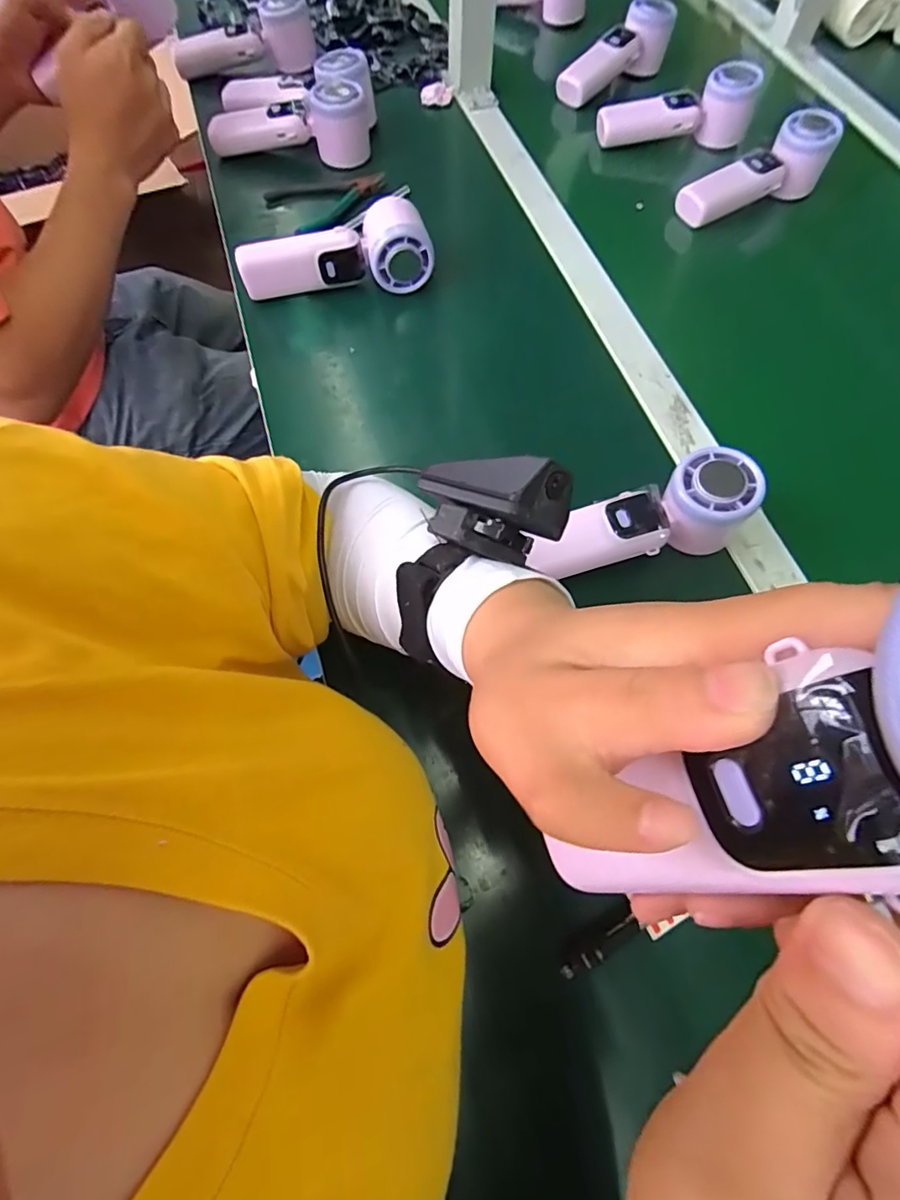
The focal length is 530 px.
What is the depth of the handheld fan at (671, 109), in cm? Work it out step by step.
Edge pixels: (598, 142), (763, 82)
Actual size ≈ 19.6 cm
Size in the image = sqrt((763 - 598)^2 + (142 - 82)^2) = 176 px
Distance = focal length * actual size / size in the image = 530 * 19.6 / 176 = 59.0 cm
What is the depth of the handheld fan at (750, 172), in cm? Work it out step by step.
Edge pixels: (689, 227), (843, 122)
Actual size ≈ 19.3 cm
Size in the image = sqrt((843 - 689)^2 + (227 - 122)^2) = 186 px
Distance = focal length * actual size / size in the image = 530 * 19.3 / 186 = 55.0 cm
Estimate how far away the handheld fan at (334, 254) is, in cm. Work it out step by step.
Edge pixels: (248, 295), (429, 235)
Actual size ≈ 17.2 cm
Size in the image = sqrt((429 - 248)^2 + (295 - 235)^2) = 191 px
Distance = focal length * actual size / size in the image = 530 * 17.2 / 191 = 47.7 cm
